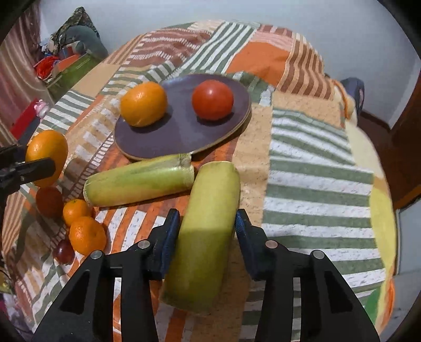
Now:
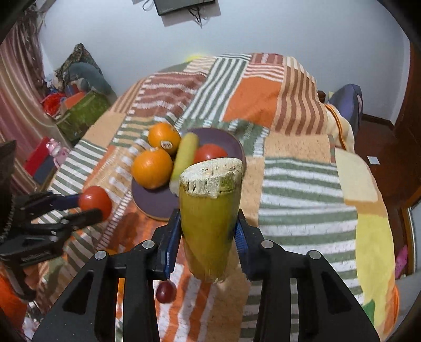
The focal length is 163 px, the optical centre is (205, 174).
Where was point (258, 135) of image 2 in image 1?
[263, 90]
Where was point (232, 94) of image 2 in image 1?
[238, 52]
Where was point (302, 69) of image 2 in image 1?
[311, 47]
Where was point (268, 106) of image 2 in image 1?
[276, 65]
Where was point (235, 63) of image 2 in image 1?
[242, 28]
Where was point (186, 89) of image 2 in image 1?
[188, 44]
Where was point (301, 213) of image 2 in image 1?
[319, 165]
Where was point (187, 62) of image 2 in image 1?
[192, 22]
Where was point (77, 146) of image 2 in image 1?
[64, 97]
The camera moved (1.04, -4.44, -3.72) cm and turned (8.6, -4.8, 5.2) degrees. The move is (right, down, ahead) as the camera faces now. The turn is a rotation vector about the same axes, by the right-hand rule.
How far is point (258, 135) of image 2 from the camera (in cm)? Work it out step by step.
Same point in image 1: (263, 90)
Lens distortion: too large to triangulate
Depth by eye ≈ 31.5 cm
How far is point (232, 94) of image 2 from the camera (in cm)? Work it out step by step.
Same point in image 1: (238, 52)
Lens distortion: too large to triangulate
Depth by eye ≈ 35.9 cm
